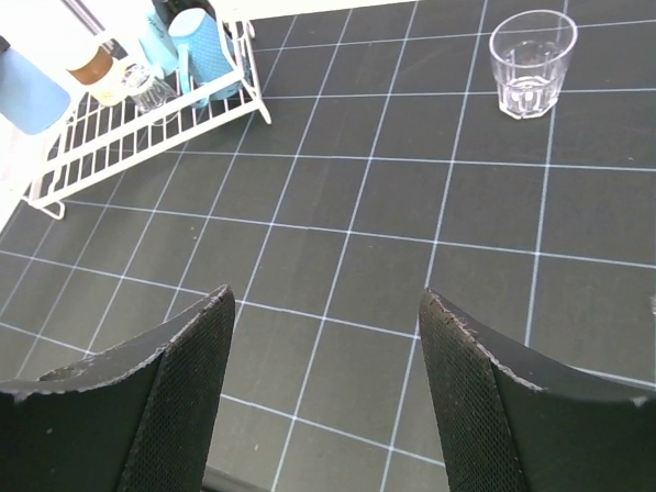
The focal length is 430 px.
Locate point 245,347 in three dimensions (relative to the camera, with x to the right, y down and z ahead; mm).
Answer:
(-96, 118, 501)

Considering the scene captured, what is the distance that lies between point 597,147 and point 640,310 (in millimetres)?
184

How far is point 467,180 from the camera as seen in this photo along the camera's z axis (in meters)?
0.497

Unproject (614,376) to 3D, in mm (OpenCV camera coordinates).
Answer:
(250, 113, 368)

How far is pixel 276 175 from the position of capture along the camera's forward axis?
1.965 feet

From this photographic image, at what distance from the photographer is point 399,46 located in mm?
629

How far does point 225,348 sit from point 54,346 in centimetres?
59.1

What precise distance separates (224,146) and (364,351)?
389mm

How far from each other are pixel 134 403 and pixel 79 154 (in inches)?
24.75

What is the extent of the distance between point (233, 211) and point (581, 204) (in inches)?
16.72

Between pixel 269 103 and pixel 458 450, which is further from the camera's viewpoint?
pixel 269 103

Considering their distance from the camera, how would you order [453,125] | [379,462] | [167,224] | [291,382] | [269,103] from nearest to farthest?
[379,462], [291,382], [453,125], [167,224], [269,103]

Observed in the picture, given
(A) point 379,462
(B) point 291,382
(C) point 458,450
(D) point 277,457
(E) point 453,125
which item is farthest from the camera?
(E) point 453,125

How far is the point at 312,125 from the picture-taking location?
0.617 m

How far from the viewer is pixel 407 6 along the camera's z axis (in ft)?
2.170

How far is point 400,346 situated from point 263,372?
15.6cm

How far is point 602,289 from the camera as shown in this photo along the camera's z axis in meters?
0.400

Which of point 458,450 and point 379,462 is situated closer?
point 458,450

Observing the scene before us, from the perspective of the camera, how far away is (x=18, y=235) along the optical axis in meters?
0.737

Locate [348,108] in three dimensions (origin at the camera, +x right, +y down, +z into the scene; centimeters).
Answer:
(3.0, -19.6, 60.9)

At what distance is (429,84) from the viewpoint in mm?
579

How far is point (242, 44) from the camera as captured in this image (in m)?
0.698

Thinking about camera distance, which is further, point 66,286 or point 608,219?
point 66,286
